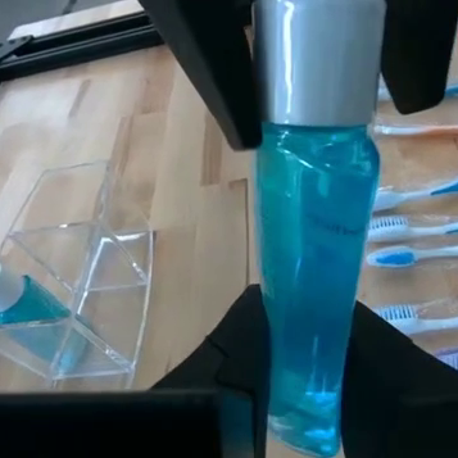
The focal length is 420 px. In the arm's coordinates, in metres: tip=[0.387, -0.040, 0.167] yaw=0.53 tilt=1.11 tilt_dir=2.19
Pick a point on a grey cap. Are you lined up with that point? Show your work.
Grey cap: pixel (318, 35)
Spot straight below the gripper: (296, 306)
Gap right in the image ~ 0.012 m
Gap up in the image ~ 0.005 m
Image right, in the arm's axes = (cos(yaw), sin(yaw)) = (cos(0.53), sin(0.53)) = (0.863, 0.506)
Image up, in the arm's axes = (-sin(yaw), cos(yaw)) = (-0.506, 0.863)
Move = gap right * image right + gap up * image up = 0.012 * (0.863, 0.506) + 0.005 * (-0.506, 0.863) = (0.008, 0.010) m
Goal = tip + move = (0.387, -0.040) + (0.008, 0.010) = (0.395, -0.030) m
Length of the move = sqrt(0.008**2 + 0.010**2) = 0.013 m
Lined up (within 0.02 m)? 0.013 < 0.02, so yes
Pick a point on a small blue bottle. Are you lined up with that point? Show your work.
Small blue bottle: pixel (314, 60)
Spot straight below the gripper: (296, 306)
Gap right in the image ~ 0.011 m
Gap up in the image ~ 0.003 m
Image right, in the arm's axes = (cos(yaw), sin(yaw)) = (cos(0.53), sin(0.53)) = (0.863, 0.506)
Image up, in the arm's axes = (-sin(yaw), cos(yaw)) = (-0.506, 0.863)
Move = gap right * image right + gap up * image up = 0.011 * (0.863, 0.506) + 0.003 * (-0.506, 0.863) = (0.008, 0.008) m
Goal = tip + move = (0.387, -0.040) + (0.008, 0.008) = (0.395, -0.032) m
Length of the move = sqrt(0.008**2 + 0.008**2) = 0.011 m
Lined up (within 0.02 m)? 0.011 < 0.02, so yes
